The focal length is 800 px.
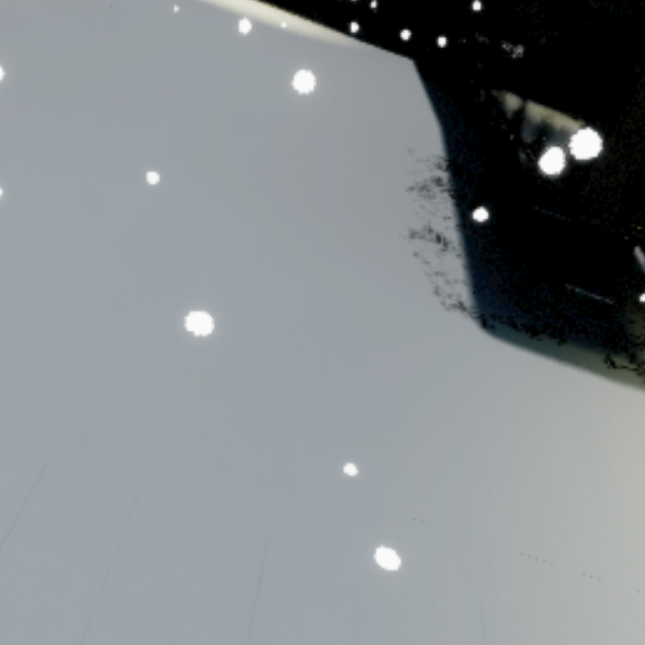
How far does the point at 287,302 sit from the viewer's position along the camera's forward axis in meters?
7.27

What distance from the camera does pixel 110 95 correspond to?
1010 cm

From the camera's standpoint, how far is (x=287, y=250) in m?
8.17

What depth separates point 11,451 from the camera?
4655 millimetres

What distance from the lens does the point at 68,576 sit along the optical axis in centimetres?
407

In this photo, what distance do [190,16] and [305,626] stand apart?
13.6 metres

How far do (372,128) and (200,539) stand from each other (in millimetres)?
9327

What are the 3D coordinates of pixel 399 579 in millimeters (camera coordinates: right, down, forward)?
(466, 1602, 4892)

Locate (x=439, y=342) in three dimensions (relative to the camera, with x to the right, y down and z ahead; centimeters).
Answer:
(109, 21, 764)

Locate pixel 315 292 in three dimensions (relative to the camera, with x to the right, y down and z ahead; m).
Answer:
(-0.09, -0.27, 7.63)

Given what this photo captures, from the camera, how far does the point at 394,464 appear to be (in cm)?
584

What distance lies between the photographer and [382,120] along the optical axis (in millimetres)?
13282

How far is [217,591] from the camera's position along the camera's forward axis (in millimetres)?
4344

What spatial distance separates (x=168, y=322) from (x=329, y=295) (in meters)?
1.87

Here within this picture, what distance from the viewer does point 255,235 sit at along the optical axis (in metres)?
8.20

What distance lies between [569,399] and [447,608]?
3320 millimetres

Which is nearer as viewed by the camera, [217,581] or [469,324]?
[217,581]

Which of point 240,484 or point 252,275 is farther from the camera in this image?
point 252,275

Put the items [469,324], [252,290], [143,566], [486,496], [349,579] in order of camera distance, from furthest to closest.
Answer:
1. [469,324]
2. [252,290]
3. [486,496]
4. [349,579]
5. [143,566]

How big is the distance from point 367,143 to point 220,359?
22.0 feet

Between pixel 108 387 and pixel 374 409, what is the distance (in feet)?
6.91

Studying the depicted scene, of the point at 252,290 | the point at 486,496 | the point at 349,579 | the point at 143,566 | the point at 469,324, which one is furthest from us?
the point at 469,324

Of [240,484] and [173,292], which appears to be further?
[173,292]
